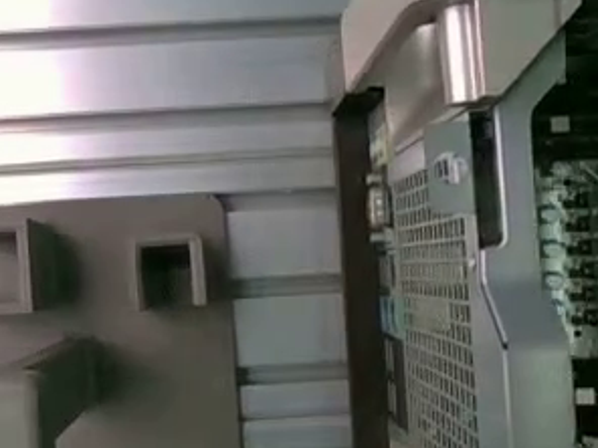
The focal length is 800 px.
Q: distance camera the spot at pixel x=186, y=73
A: 14.4 inches
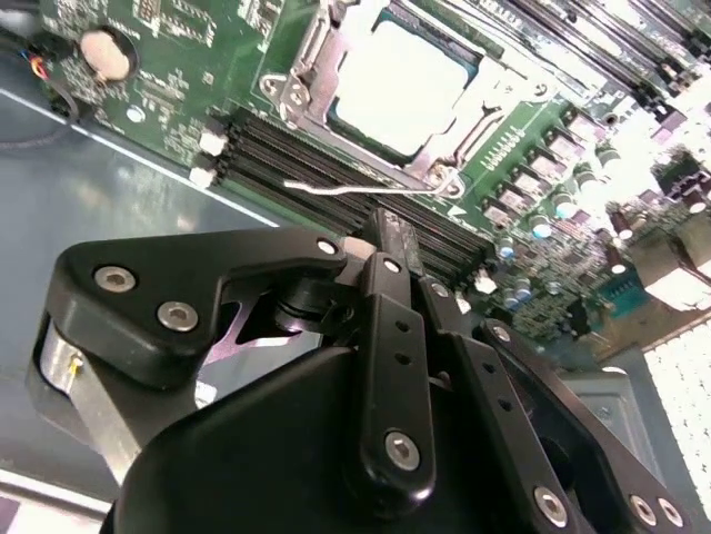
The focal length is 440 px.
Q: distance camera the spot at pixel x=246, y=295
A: 3.9 inches
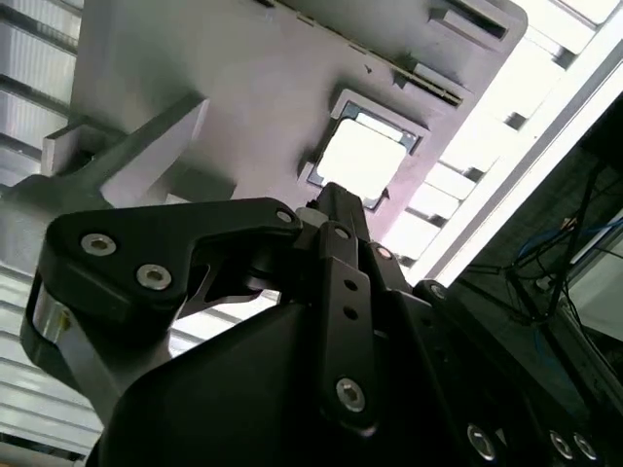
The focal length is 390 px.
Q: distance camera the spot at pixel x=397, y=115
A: 8.5 inches
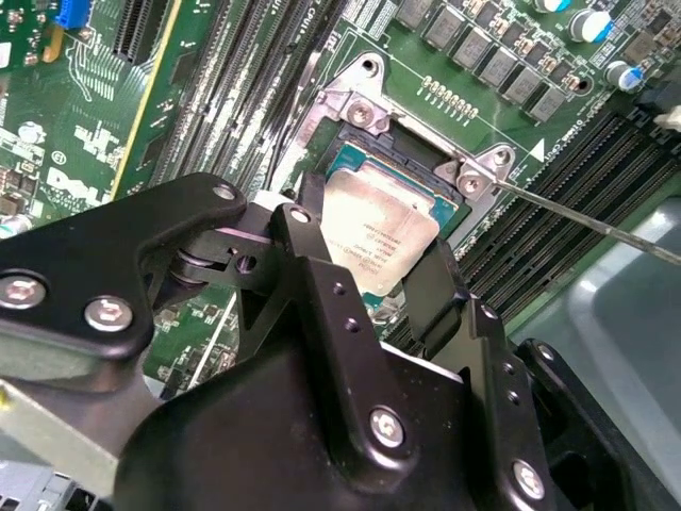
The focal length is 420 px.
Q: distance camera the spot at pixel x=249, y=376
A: 2.7 inches
